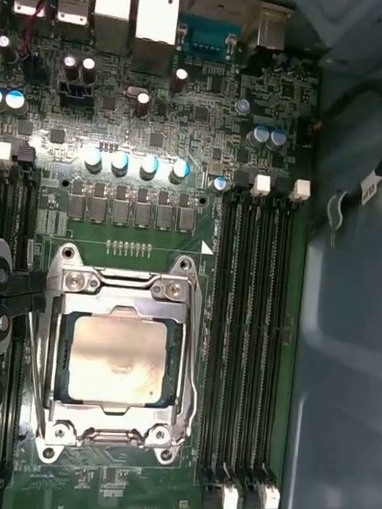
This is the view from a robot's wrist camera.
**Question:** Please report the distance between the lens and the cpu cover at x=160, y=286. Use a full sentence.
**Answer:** Relative to the camera, the cpu cover at x=160, y=286 sits at a depth of 0.181 m.

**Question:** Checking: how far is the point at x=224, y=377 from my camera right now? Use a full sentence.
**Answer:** The estimated depth of the point at x=224, y=377 from the camera is 0.190 m.

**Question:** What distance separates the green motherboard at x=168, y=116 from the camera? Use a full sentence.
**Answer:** In camera coordinates, the green motherboard at x=168, y=116 has a depth of 0.186 m.

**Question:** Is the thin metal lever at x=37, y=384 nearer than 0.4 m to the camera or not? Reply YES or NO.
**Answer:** YES

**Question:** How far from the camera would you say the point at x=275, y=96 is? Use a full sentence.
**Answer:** Looking through the camera, the point at x=275, y=96 is about 0.198 m away.

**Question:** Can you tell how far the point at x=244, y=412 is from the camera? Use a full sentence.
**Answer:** The z-distance from the camera to the point at x=244, y=412 is 0.189 m.

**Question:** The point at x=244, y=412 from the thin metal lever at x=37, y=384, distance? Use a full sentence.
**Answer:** The vector from the point at x=244, y=412 to the thin metal lever at x=37, y=384 has a length of 0.100 m.

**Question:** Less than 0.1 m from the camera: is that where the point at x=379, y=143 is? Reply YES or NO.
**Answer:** NO

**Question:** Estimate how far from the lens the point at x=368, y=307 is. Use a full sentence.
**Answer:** The camera is separated from the point at x=368, y=307 by 0.155 m.

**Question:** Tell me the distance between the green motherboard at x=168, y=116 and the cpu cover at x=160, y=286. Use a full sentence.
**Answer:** The direct distance between the green motherboard at x=168, y=116 and the cpu cover at x=160, y=286 works out to 0.083 m.

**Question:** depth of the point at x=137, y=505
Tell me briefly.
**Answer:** The point at x=137, y=505 is at a depth of 0.180 m.

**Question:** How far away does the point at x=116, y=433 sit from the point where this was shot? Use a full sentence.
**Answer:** Along the camera's viewing axis, the point at x=116, y=433 is 0.174 m out.

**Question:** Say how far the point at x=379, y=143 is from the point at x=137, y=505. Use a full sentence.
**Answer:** Going straight from the point at x=379, y=143 to the point at x=137, y=505 covers 0.197 m.

